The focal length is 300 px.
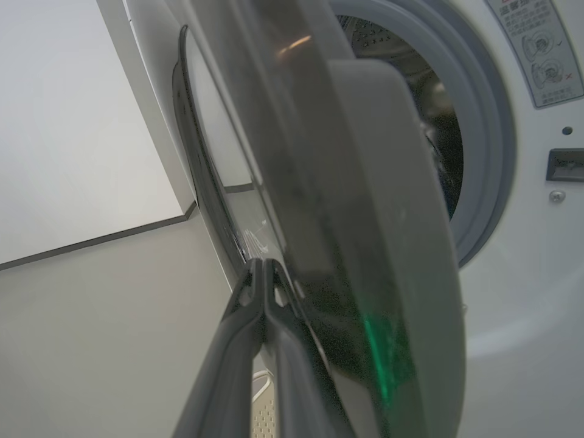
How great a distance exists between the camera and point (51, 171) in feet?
4.09

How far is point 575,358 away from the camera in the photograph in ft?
0.71

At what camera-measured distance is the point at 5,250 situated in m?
1.39

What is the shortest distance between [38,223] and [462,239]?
179.5cm

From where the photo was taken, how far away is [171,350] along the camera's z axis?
0.74 m

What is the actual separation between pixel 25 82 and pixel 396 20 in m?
1.49

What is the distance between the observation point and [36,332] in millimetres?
912

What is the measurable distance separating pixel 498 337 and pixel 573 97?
0.613 feet

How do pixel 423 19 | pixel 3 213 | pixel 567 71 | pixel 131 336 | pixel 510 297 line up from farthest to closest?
pixel 3 213 > pixel 131 336 > pixel 510 297 > pixel 423 19 > pixel 567 71

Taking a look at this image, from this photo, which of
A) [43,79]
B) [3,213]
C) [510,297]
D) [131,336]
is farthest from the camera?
[3,213]

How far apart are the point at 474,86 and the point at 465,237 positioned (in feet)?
0.37

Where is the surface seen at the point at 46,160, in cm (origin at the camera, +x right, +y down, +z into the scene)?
(-112.6, -27.1, 121.8)

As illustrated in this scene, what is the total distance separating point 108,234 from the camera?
142.0cm

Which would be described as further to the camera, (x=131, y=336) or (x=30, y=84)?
(x=30, y=84)

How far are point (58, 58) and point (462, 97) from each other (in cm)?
142.4

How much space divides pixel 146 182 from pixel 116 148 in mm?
195

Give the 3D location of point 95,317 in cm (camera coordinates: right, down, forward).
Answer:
(-66.8, 33.9, 93.2)

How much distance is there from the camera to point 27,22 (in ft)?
3.13

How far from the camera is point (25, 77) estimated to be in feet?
3.42

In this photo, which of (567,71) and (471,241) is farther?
(471,241)

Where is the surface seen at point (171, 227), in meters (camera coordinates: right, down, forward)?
(-0.632, 0.047, 1.503)

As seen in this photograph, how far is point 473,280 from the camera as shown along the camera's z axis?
10.48 inches

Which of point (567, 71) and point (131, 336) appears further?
point (131, 336)
